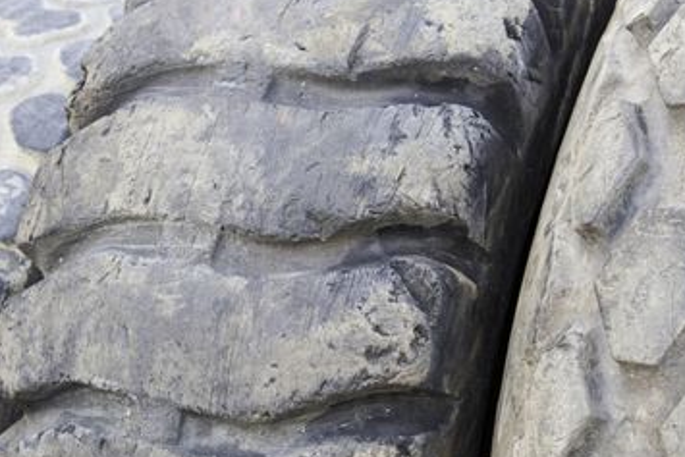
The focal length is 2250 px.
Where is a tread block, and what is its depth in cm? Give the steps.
Position in the image: (271, 182)
Endpoints: (39, 174), (506, 162)
Size in the image = √((506 − 39)² + (174 − 162)²) = 467 px
Actual size ≈ 44.0 cm
Distance from the camera = focal length × actual size / size in the image = 2250 × 44.0 / 467 = 212.0 cm
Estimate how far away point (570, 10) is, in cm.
229.1
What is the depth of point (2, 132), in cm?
257.0
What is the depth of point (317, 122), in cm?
213.3
